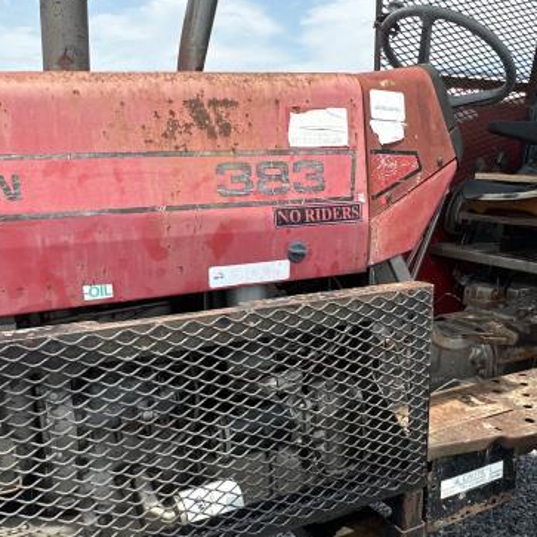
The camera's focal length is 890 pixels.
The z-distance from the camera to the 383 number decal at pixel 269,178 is 155 centimeters.
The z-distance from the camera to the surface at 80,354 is 133 centimeters.
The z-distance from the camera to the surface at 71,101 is 141 centimeters.
